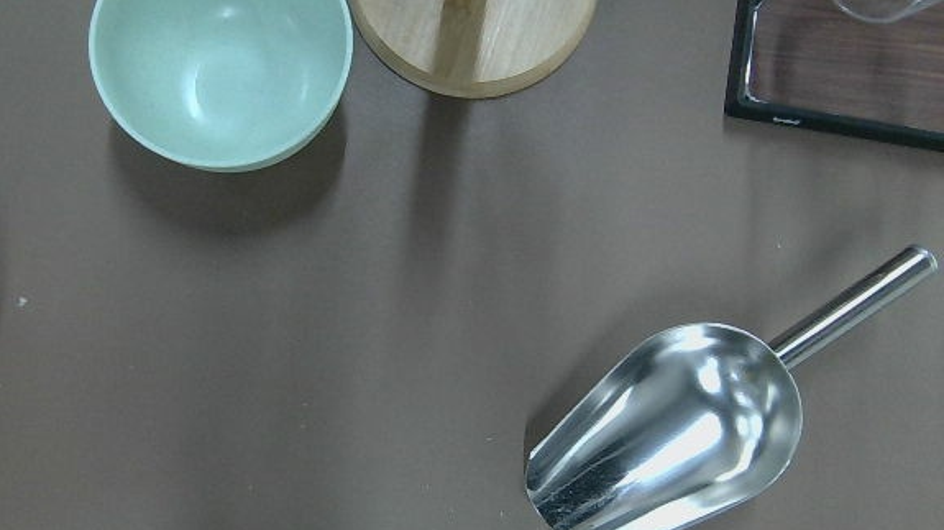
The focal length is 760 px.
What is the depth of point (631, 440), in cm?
40.4
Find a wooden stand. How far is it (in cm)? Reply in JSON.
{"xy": [468, 20], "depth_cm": 44.3}
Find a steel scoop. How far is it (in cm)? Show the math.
Position in the image: (687, 430)
Endpoints: (707, 323), (776, 476)
Apparent size = sqrt((776 - 707)**2 + (476 - 323)**2) = 168 px
Physical size ~ 8.6 cm
Distance = focal length * physical size / apparent size = 760 * 8.6 / 168 = 38.9 cm
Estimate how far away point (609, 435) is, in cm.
40.4
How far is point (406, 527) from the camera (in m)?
0.42
